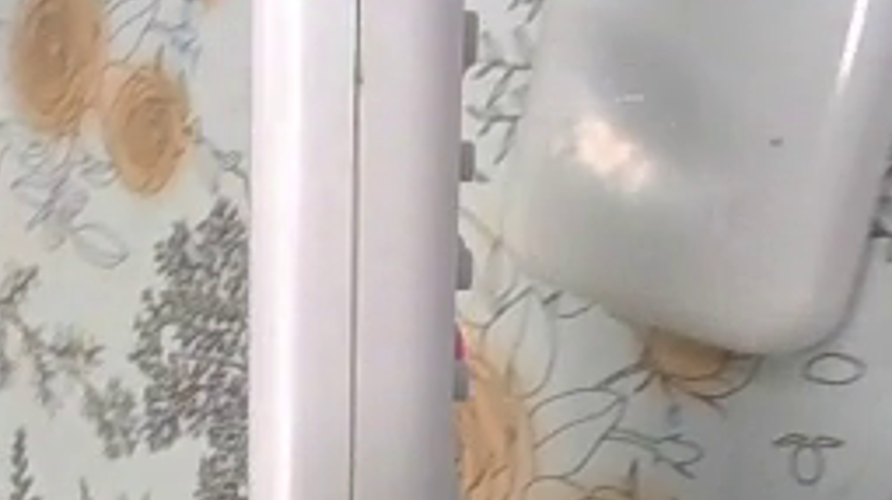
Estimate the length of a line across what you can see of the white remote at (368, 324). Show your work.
True size ≈ 1.5 cm
Edge pixels: (254, 322), (453, 326)
Size in the image = √((453 − 254)² + (326 − 322)²) = 199 px
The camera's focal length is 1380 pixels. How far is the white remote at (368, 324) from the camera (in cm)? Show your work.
Depth = focal length × true size / size in the image = 1380 × 1.5 / 199 = 10.4 cm
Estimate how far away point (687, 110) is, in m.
0.184
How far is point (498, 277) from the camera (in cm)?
23.2
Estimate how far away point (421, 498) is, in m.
0.108
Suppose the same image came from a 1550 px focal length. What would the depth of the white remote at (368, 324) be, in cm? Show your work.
Depth = focal length × true size / size in the image = 1550 × 1.5 / 199 = 11.7 cm
